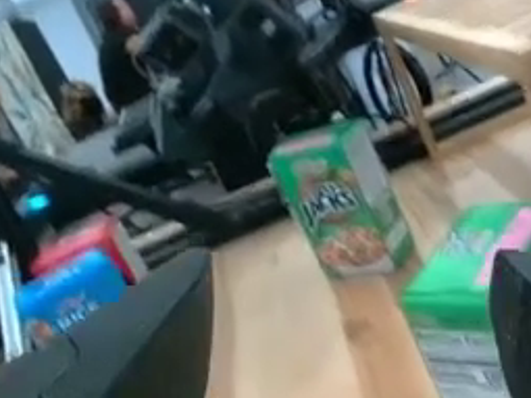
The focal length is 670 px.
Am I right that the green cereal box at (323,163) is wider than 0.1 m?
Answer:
No.
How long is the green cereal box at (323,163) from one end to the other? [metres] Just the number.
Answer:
0.133
